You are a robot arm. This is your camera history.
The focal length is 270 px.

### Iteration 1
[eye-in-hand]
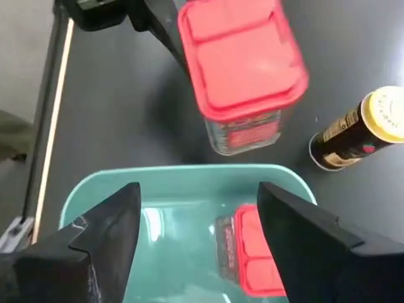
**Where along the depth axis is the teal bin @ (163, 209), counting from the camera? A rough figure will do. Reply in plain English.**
0.30 metres or so.

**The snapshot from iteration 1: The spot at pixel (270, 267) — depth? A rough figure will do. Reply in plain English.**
0.21 metres from the camera.

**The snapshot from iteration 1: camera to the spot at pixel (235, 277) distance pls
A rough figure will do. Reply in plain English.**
Its depth is about 0.22 metres.


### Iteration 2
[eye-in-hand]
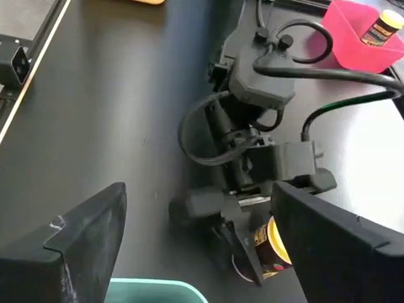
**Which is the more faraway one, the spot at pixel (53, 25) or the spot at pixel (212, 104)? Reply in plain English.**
The spot at pixel (53, 25) is deeper.

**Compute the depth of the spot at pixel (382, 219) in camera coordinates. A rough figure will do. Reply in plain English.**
Roughly 0.43 metres from the viewpoint.

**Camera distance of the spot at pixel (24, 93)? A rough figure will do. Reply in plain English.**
0.38 metres.

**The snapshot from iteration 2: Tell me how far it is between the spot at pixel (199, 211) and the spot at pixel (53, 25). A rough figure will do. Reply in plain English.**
Estimated: 0.45 metres.

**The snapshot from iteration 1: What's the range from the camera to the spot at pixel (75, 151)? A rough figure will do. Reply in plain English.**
The spot at pixel (75, 151) sits about 0.30 metres away.

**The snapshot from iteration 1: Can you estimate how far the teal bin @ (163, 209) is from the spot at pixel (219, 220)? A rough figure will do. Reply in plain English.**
0.06 metres

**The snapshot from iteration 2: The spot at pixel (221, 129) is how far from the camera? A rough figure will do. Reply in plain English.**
Somewhere near 0.32 metres.

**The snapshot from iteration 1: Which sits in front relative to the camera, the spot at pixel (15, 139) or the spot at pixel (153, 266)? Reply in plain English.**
The spot at pixel (153, 266).

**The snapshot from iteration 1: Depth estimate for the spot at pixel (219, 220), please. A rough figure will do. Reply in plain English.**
About 0.29 metres.

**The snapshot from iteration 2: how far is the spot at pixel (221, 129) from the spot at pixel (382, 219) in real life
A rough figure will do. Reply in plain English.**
About 0.30 metres, straight-line.

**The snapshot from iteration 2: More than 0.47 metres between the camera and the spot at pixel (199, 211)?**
No.

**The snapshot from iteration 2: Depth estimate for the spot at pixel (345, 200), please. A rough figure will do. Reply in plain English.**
Maybe 0.43 metres.

